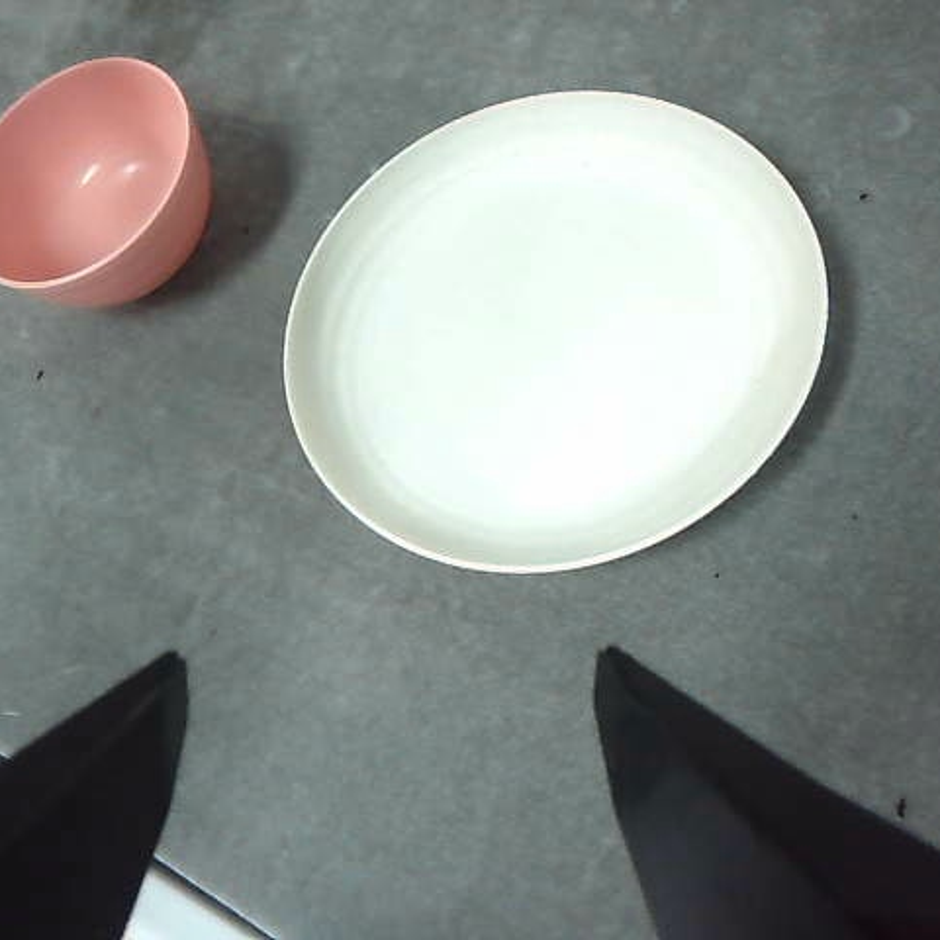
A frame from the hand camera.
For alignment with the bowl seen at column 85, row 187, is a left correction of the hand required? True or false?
True
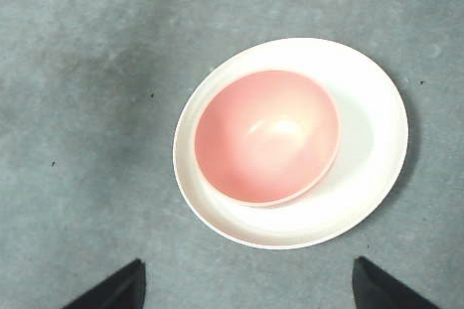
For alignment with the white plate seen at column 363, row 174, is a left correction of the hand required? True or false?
False
